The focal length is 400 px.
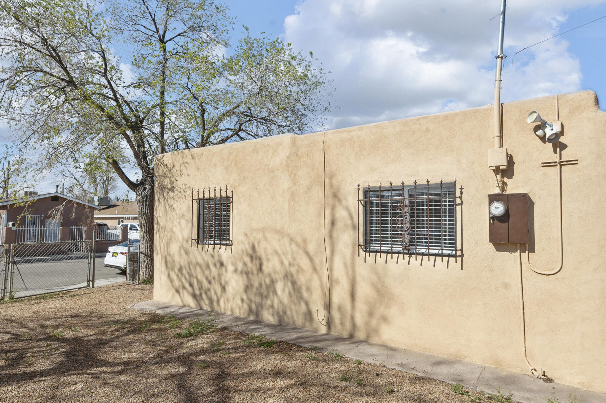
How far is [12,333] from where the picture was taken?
19.8 feet

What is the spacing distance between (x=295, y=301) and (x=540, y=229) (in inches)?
143

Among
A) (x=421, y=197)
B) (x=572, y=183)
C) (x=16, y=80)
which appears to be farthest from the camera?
(x=16, y=80)

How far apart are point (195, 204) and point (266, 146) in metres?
2.06

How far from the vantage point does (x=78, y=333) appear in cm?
618

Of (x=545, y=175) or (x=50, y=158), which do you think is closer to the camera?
(x=545, y=175)

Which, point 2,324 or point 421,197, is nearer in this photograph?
point 421,197

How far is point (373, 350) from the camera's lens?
534cm

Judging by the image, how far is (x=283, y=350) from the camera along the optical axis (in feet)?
17.8

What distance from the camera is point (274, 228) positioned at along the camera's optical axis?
662 centimetres

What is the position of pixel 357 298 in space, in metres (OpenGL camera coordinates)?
(0.78, -1.41, -5.76)

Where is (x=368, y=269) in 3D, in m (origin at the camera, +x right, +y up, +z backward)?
(0.91, -0.97, -5.65)

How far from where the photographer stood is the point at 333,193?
5.98 m

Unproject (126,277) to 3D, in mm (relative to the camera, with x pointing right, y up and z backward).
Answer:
(-5103, -2210, -11351)

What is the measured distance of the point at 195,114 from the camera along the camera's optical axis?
10.8 m

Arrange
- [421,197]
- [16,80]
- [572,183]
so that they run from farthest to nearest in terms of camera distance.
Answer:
[16,80] → [421,197] → [572,183]

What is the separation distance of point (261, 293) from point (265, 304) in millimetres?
205

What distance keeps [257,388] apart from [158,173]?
5.66 metres

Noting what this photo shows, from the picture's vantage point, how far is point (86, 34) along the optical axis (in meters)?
9.41

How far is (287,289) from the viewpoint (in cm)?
649

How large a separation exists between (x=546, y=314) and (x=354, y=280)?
2.35 metres

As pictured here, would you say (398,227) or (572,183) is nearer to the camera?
(572,183)

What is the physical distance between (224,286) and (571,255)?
535cm
